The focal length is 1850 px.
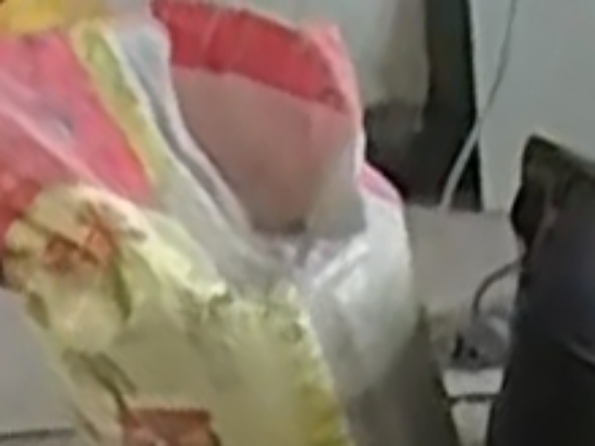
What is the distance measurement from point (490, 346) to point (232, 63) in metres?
0.603

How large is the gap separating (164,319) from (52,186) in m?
0.143

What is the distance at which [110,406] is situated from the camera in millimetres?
1346

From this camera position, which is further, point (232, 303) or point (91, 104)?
point (91, 104)

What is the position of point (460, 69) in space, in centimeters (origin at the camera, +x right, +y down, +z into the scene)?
(23.1, -21.8, 268.7)

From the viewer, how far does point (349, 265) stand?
1338 millimetres

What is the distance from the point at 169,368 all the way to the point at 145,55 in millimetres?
336

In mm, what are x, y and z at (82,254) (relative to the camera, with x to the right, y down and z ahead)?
(-156, 22, 1339)

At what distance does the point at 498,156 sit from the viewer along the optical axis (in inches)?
101.25

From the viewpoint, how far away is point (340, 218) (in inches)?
54.28

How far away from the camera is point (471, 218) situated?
2702mm

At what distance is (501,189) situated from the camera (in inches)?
102.96

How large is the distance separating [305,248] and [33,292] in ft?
0.691

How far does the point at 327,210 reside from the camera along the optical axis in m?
1.395

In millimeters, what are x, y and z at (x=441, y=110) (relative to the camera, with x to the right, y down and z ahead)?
(210, -165, 2756)

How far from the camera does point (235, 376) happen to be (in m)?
1.305

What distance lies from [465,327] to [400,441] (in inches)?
28.18

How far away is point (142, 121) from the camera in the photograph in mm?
1494

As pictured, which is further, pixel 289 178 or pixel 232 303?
pixel 289 178

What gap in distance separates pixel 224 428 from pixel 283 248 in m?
0.136
